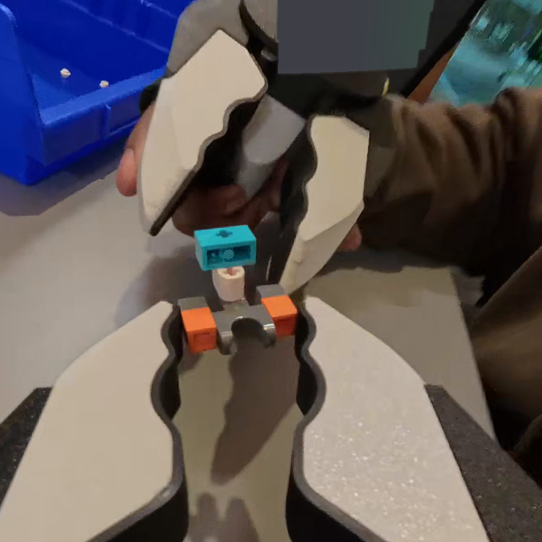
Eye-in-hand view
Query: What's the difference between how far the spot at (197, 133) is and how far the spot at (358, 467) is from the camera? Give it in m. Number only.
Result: 0.081
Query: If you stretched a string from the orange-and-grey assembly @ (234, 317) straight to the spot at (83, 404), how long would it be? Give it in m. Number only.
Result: 0.050
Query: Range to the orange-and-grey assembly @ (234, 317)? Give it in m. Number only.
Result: 0.123
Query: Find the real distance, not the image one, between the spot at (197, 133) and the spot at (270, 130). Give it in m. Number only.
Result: 0.071
